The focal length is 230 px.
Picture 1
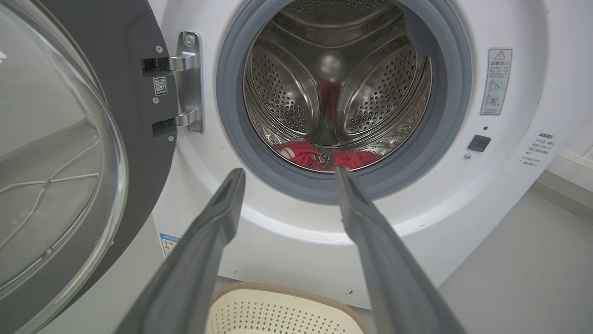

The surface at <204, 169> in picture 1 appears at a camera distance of 0.40 m.
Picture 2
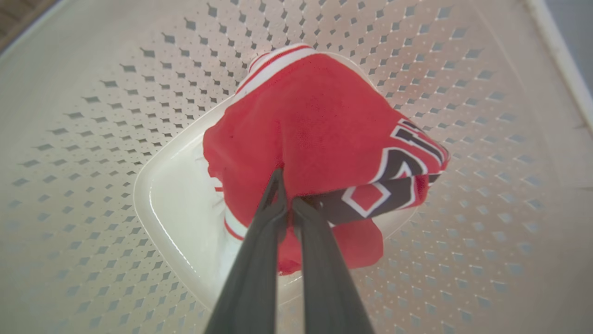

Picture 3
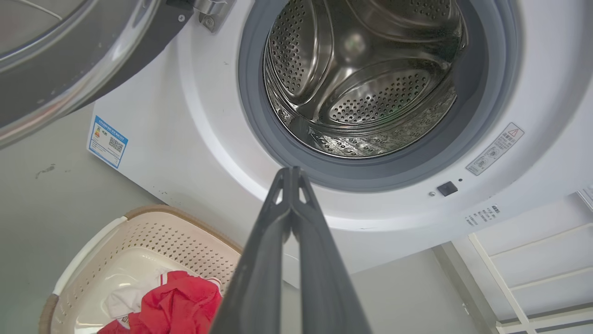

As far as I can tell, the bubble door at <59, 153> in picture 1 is 0.22 m from the camera.
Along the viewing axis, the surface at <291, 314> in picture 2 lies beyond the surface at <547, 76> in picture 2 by 0.10 m.
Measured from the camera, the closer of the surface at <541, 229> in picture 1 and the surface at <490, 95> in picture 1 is the surface at <490, 95> in picture 1.
